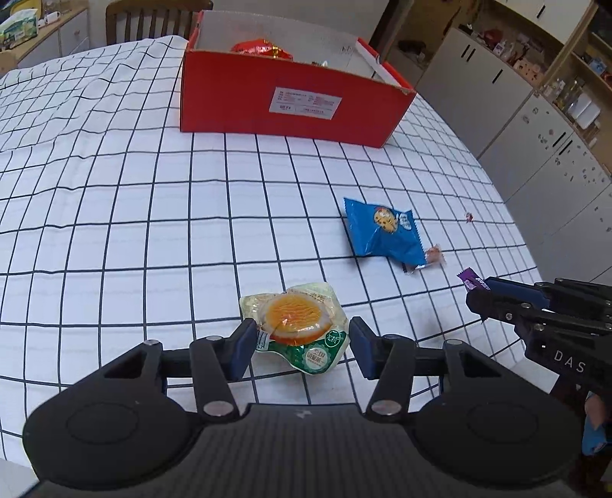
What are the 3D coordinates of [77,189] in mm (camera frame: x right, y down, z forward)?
(-222, -65, 213)

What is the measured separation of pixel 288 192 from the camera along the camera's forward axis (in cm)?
28.5

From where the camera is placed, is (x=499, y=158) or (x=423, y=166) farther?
(x=499, y=158)

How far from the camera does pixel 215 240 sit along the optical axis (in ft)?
0.77

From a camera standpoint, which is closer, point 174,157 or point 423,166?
point 174,157

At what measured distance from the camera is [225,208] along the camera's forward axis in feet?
0.83

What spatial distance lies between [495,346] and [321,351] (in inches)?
10.00

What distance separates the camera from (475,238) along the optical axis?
348mm

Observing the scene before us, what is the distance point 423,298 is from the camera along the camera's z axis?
26.6 cm

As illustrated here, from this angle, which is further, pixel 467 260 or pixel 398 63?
pixel 398 63

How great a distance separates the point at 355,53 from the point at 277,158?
0.938 feet

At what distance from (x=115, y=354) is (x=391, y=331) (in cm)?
22.4

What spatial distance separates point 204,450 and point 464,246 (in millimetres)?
371

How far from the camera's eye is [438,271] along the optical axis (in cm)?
29.2

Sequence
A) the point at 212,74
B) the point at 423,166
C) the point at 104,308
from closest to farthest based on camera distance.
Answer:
the point at 104,308 → the point at 212,74 → the point at 423,166

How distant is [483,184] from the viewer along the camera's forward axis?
1.467ft

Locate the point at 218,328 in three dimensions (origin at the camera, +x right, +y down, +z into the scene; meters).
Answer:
(-0.060, 0.053, 0.198)

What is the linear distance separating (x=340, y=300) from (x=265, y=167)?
15.9cm

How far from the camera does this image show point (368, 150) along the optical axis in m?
0.37

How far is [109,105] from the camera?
281mm

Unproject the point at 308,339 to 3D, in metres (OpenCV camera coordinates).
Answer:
(0.003, 0.041, 0.137)

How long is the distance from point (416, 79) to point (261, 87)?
2.63 metres

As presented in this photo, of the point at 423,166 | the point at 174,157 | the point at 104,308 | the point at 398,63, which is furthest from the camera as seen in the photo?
the point at 398,63
